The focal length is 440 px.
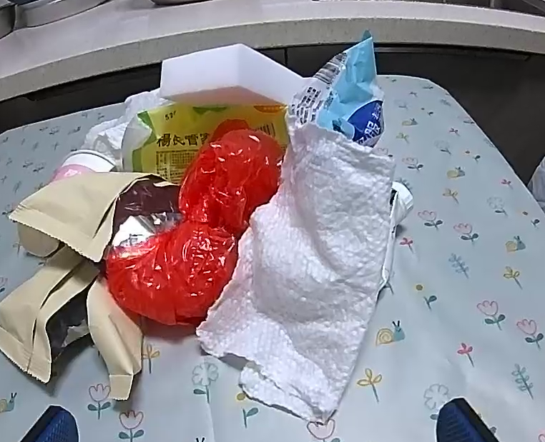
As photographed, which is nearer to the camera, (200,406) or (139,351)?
(200,406)

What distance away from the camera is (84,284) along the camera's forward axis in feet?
0.887

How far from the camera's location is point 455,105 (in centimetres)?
49.6

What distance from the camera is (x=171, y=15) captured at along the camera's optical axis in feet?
2.192

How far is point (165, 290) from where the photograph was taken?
0.816 ft

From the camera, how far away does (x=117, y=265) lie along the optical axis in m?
0.256

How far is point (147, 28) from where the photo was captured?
619 millimetres

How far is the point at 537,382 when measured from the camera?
221 millimetres

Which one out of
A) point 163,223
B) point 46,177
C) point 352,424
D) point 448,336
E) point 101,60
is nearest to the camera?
point 352,424

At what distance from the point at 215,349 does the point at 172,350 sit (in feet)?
0.098

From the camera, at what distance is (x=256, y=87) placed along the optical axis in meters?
0.288

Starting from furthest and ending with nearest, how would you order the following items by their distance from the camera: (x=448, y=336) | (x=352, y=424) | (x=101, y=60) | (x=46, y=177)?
(x=101, y=60)
(x=46, y=177)
(x=448, y=336)
(x=352, y=424)

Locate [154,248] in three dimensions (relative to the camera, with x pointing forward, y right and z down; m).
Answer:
(0.263, -0.072, 0.016)

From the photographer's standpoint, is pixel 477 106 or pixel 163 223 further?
pixel 477 106

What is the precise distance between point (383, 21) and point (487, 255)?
0.418 metres

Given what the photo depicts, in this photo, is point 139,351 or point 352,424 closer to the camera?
point 352,424

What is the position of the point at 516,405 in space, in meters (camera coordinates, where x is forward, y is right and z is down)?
(0.212, 0.145, 0.102)

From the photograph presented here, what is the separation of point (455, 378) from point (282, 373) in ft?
0.338

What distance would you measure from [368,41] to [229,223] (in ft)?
0.505

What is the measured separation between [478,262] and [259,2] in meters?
0.569

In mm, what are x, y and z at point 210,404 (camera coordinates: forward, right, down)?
(234, -35, 104)

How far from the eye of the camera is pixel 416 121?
1.512 ft

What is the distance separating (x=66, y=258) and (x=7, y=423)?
0.121 meters
